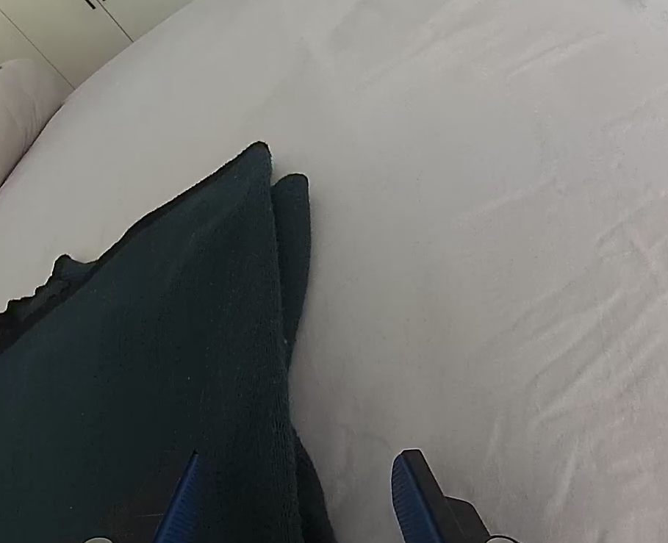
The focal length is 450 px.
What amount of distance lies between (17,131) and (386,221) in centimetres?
123.1

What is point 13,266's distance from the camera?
1.377 feet

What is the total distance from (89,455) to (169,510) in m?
0.126

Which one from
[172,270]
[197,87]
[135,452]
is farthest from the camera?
[197,87]

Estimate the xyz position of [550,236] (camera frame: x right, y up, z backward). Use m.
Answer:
(0.075, 0.014, -0.146)

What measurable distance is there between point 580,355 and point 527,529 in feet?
0.171

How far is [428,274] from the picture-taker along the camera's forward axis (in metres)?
0.160

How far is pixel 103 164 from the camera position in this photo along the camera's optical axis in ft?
1.451

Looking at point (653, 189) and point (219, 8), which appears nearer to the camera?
point (653, 189)

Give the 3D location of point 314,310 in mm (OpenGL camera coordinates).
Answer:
(-7, -15, -173)

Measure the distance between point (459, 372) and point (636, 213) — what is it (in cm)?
8.5

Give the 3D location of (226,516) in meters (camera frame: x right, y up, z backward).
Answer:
(-0.033, -0.076, -0.125)

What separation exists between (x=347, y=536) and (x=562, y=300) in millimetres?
98

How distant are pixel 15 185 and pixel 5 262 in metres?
0.368

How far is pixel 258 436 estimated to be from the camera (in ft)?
0.455

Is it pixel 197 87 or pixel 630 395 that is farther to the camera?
pixel 197 87

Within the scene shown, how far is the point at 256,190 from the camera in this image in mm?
231

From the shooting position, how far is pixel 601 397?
0.108 meters

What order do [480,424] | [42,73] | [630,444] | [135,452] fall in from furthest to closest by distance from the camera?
[42,73]
[135,452]
[480,424]
[630,444]

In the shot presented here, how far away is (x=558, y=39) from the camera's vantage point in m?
0.207

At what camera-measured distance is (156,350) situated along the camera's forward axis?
189 millimetres

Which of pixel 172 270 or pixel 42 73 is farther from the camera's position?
pixel 42 73

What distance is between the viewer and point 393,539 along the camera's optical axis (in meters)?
0.110
